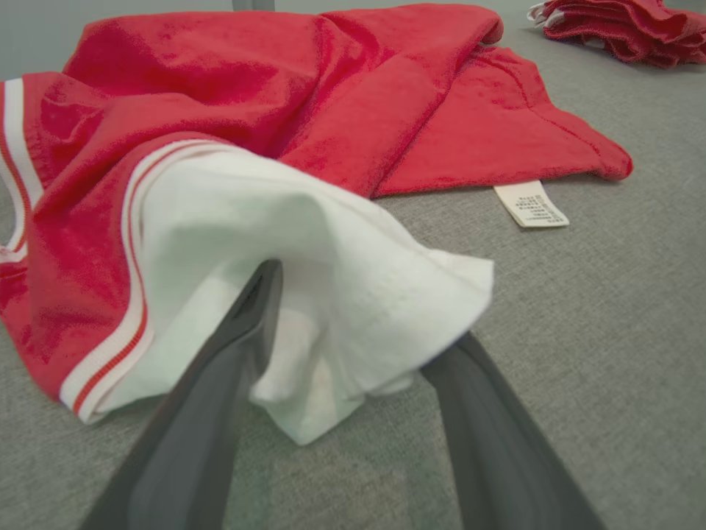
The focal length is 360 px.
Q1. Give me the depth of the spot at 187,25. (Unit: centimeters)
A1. 19 cm

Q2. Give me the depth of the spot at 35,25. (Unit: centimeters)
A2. 42 cm

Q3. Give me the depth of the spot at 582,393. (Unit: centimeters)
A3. 13 cm

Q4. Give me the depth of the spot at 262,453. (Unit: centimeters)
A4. 11 cm

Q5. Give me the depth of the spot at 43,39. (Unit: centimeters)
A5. 44 cm

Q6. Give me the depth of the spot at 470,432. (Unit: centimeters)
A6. 7 cm

